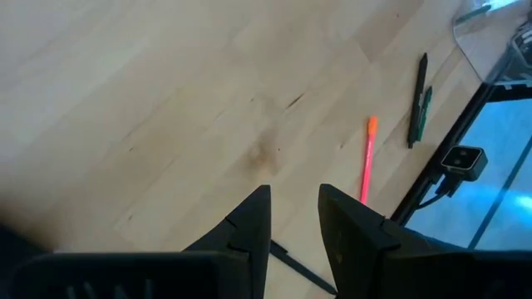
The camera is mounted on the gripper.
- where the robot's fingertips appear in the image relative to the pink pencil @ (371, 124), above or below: below
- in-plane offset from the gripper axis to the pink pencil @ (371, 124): 0.131 m right / 0.034 m down
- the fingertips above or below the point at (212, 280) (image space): above
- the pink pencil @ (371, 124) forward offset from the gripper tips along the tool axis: 0.263 m
